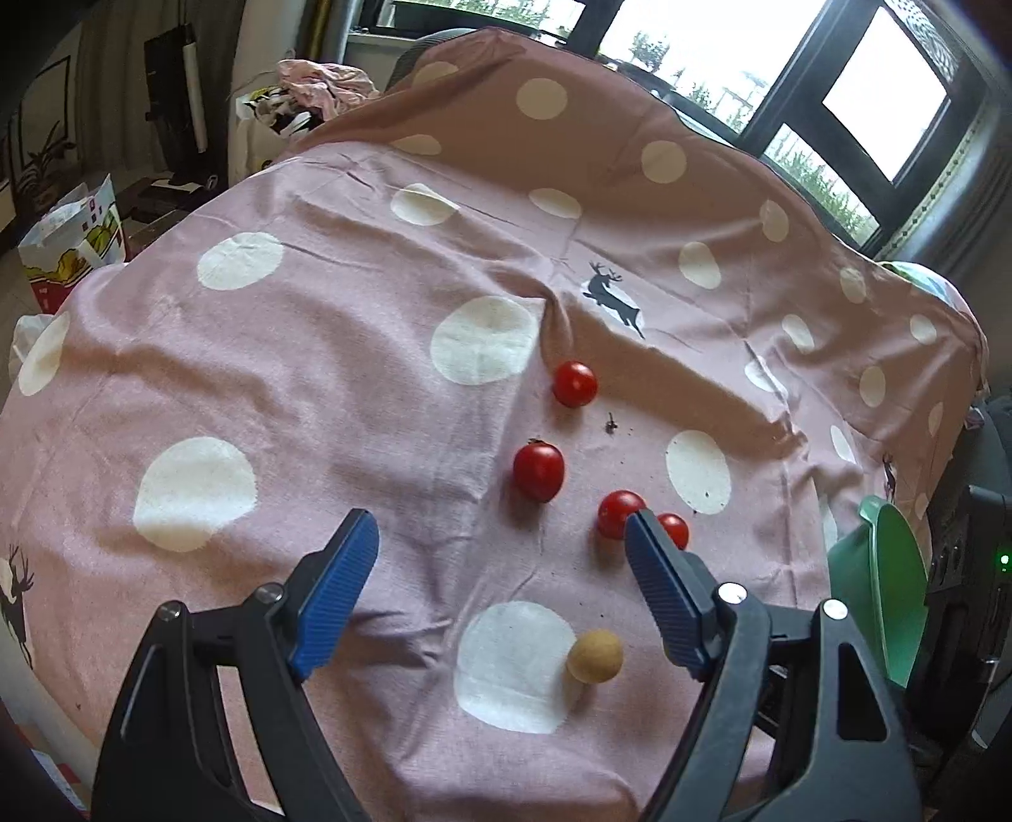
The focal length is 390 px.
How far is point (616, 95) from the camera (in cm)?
38.8
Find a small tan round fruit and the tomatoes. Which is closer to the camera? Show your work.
Small tan round fruit: pixel (593, 656), depth ≈ 14.1 cm
Tomatoes: pixel (538, 470), depth ≈ 19.5 cm
Compare the depths: 14.1 < 19.5
Closer: small tan round fruit
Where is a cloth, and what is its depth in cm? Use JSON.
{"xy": [329, 380], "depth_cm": 20.2}
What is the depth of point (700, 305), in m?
0.403
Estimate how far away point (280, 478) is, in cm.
16.4
